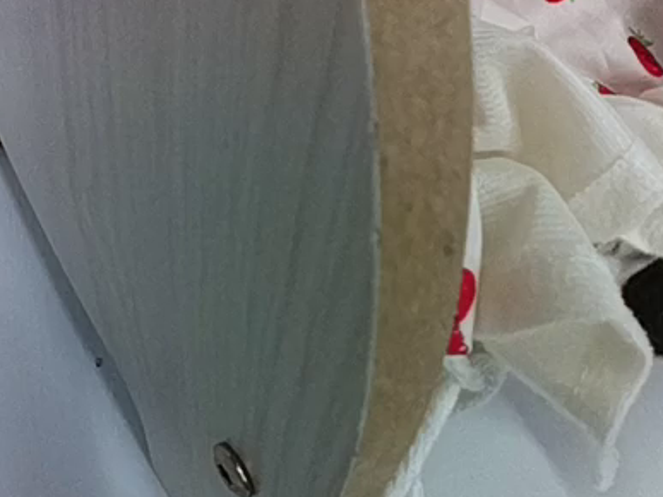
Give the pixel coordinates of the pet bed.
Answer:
[189, 208]

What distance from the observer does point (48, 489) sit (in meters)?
0.188

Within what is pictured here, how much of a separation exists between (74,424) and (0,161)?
0.190 meters

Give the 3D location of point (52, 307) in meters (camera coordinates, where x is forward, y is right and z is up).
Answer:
(0.246, -0.128, -0.025)

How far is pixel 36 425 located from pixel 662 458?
265 millimetres

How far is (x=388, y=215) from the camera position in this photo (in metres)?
0.049

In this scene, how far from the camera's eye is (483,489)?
0.670 ft

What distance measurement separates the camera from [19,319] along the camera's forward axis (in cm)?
23.9

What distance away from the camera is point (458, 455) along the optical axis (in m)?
0.214

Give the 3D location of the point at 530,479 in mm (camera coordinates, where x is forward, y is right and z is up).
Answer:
(208, 79, -89)

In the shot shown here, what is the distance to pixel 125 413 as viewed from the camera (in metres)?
0.214

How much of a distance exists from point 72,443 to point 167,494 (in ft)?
0.150

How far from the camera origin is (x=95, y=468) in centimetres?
19.6

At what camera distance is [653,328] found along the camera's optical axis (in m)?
0.157

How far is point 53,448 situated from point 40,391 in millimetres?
27
